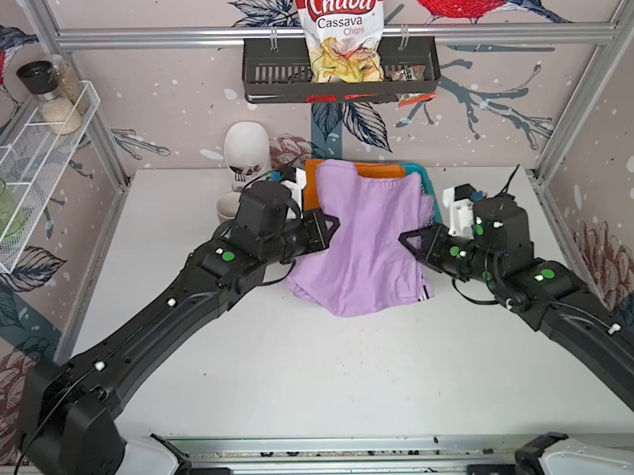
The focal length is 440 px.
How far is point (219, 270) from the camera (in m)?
0.551
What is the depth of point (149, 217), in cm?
117.7
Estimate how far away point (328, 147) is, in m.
1.226
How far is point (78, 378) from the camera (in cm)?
42.7
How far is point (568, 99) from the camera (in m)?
1.096
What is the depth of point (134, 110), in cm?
112.6
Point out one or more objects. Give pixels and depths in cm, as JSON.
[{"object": "small glass spice jar", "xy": [70, 84], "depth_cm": 87.0}, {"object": "black lid spice jar", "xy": [41, 78], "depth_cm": 79.8}, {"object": "red Chuba chips bag", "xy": [340, 3], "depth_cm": 81.3}]
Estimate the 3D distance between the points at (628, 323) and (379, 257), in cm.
60.7
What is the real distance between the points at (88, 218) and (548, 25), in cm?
120.9
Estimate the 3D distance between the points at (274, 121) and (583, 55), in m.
0.756
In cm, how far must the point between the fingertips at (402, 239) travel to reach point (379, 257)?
5.4
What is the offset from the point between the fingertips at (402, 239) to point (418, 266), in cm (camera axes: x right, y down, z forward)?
1.8, 4.3, -4.1
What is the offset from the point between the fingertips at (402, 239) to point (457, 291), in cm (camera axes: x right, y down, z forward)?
6.0, 7.2, -11.2
